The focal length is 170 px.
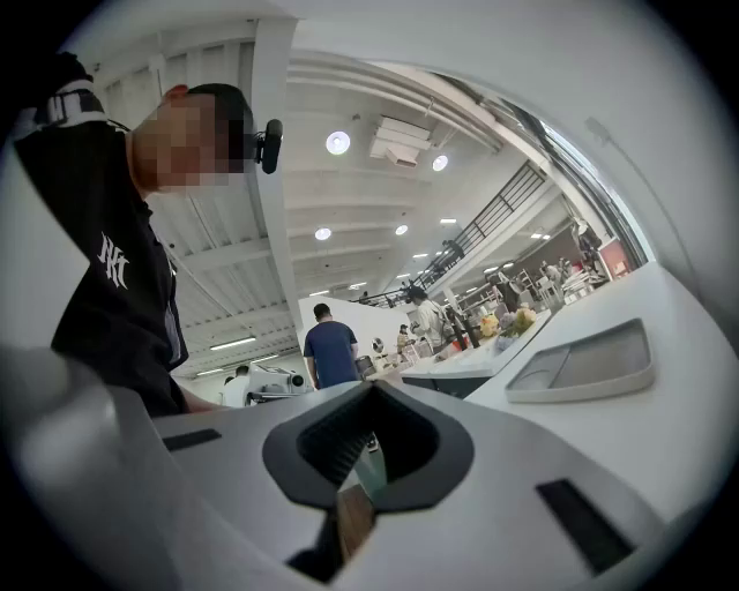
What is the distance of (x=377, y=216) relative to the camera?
5.392 metres

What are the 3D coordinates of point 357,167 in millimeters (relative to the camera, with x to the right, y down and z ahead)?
(-393, -3331, 3955)

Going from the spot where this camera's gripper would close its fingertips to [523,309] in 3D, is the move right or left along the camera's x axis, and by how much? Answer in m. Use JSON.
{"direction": "right", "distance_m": 0.907}

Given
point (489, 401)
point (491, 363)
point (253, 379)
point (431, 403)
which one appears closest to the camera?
point (431, 403)

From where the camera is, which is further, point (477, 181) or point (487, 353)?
point (477, 181)

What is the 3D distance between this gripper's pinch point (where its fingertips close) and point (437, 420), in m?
0.058

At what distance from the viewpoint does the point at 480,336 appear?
1036 millimetres

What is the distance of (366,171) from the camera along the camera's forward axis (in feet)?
13.386

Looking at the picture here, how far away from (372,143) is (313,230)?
2.821 m

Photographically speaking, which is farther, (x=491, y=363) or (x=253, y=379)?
(x=491, y=363)

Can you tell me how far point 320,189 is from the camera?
159.27 inches

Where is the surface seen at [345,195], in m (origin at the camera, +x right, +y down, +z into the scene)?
(-0.745, -2.795, 4.468)

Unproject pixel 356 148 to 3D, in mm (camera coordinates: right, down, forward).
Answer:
(-400, -3627, 3539)

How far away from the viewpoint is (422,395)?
0.267ft

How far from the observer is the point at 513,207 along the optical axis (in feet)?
12.948

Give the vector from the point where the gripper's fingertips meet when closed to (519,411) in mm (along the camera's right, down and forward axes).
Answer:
(299, 179, 140)

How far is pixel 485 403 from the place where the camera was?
1.150 feet

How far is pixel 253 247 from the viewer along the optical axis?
2154 mm

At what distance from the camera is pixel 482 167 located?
14.696 feet

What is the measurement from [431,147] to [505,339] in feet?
17.786

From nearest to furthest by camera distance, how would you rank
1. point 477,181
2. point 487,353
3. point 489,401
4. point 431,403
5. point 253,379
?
point 431,403
point 253,379
point 489,401
point 487,353
point 477,181

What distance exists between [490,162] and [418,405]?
23.242 feet

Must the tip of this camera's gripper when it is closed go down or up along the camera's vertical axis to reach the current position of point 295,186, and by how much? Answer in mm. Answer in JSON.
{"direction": "up", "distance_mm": 2735}

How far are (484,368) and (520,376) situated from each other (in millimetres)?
226

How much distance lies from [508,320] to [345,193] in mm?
4863

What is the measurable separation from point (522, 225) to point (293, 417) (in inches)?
235.95

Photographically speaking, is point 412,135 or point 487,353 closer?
point 487,353
